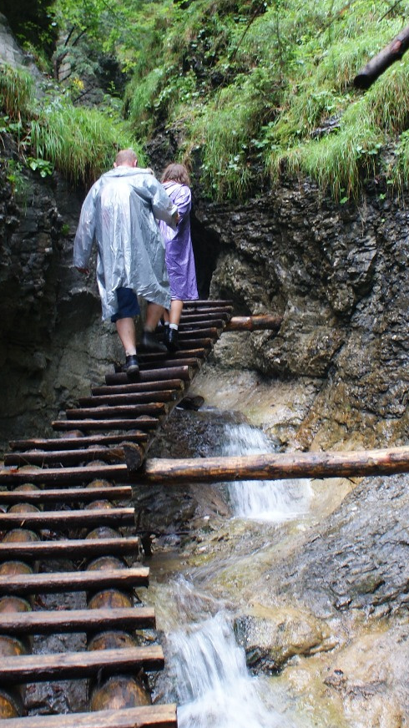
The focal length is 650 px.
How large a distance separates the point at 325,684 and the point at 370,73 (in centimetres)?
345

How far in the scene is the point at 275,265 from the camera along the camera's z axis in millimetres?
8208

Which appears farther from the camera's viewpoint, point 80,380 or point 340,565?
point 80,380

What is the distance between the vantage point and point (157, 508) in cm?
666

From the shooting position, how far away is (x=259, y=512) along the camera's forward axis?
21.9ft

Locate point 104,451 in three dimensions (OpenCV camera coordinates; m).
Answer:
(-0.67, 0.58, 4.53)

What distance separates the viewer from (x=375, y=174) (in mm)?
6803

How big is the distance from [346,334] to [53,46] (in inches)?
241

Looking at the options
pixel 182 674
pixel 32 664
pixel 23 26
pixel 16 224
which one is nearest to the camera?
pixel 32 664

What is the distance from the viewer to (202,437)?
7.63m

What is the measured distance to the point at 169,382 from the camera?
5502 millimetres

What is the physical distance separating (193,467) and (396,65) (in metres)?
5.13

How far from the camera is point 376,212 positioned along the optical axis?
6.80 meters

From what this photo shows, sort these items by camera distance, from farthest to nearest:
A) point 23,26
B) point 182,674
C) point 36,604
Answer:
1. point 23,26
2. point 182,674
3. point 36,604

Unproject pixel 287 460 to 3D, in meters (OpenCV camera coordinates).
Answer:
(0.54, 0.61, 4.21)

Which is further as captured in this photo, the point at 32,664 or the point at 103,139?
the point at 103,139

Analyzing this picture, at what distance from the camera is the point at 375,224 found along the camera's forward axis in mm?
6795

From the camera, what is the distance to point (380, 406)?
6.36 meters

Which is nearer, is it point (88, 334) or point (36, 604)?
point (36, 604)

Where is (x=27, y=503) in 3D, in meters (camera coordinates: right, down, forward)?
(-1.08, 0.84, 4.13)

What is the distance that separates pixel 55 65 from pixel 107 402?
24.6 feet

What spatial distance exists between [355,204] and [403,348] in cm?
177

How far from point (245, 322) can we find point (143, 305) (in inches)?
49.4
